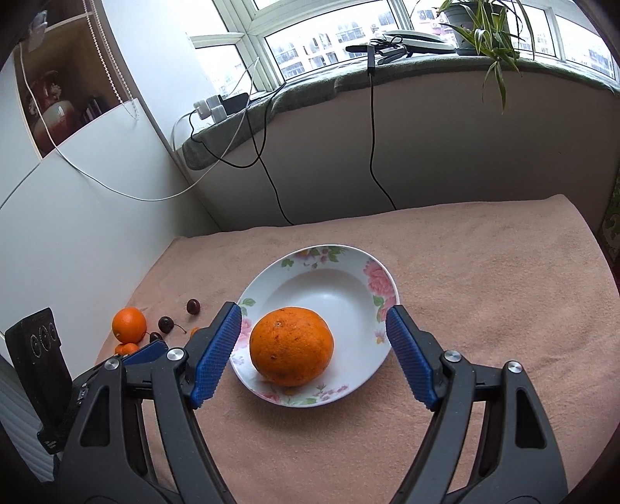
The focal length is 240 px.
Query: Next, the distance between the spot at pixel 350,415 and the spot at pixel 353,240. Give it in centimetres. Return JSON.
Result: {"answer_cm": 21.5}
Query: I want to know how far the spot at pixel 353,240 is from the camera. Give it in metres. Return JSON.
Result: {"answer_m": 0.314}
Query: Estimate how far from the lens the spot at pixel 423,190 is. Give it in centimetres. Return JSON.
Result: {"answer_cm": 42.1}
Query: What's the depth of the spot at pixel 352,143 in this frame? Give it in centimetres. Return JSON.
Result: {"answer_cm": 40.0}
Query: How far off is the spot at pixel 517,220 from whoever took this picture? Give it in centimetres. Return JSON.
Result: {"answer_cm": 22.3}
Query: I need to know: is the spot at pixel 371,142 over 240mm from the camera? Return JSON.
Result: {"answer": true}
